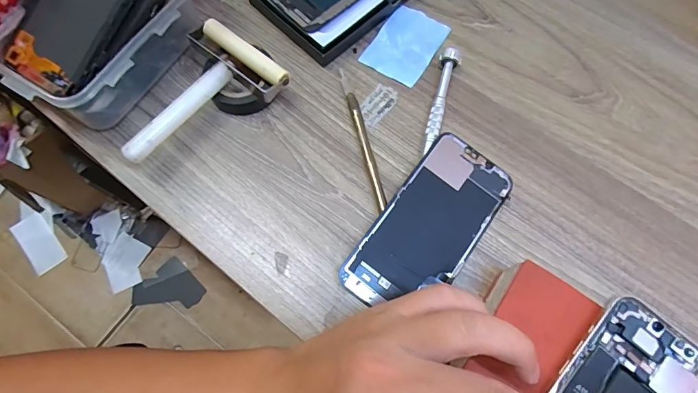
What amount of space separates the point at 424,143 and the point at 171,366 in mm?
235

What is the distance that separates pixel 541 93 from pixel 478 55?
62mm

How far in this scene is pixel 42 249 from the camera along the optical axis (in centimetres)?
99.5

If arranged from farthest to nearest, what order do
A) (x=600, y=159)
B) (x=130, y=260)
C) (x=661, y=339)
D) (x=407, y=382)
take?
(x=130, y=260) > (x=600, y=159) > (x=661, y=339) > (x=407, y=382)

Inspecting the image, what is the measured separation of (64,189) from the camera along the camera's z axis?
892mm

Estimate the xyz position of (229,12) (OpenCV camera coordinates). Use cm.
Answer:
(-10.7, -16.6, 35.4)

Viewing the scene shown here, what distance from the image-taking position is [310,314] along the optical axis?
0.270m

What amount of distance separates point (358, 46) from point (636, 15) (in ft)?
0.847

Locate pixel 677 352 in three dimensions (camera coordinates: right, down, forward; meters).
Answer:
(0.183, 0.087, 0.219)

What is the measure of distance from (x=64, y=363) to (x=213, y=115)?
0.201 meters

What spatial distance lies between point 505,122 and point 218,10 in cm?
27.0

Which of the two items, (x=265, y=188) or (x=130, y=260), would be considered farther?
(x=130, y=260)

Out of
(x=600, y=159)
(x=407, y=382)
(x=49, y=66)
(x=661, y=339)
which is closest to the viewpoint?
(x=407, y=382)

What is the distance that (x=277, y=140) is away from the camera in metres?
0.312

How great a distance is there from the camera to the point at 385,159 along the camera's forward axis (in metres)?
0.309

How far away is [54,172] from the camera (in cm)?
82.3

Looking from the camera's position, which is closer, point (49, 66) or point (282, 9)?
point (49, 66)

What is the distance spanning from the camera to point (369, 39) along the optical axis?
346 mm

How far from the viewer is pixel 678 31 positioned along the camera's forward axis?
0.356 meters

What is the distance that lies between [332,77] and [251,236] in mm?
149

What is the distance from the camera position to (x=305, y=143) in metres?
0.311

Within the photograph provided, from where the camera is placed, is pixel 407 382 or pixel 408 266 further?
pixel 408 266

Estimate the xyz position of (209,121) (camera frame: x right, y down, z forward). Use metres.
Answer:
(-0.112, -0.060, 0.315)
